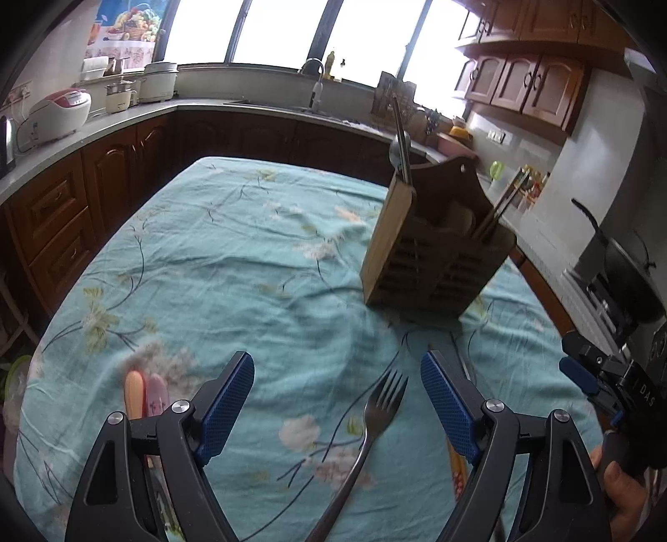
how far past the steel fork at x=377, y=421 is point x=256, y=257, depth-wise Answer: Close to 10.7 cm.
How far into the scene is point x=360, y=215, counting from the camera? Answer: About 48.2 cm from the camera.
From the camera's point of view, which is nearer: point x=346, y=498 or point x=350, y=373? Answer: Point x=346, y=498 is closest.
